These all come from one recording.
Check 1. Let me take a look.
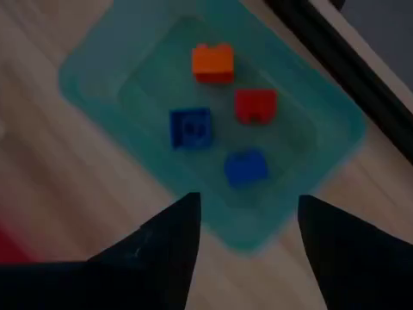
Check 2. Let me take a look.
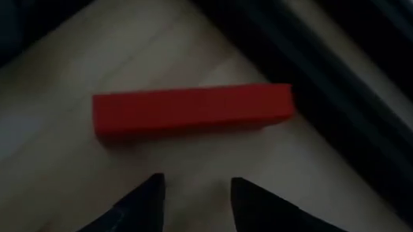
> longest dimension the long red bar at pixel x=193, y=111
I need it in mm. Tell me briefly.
About 81 millimetres, I think.
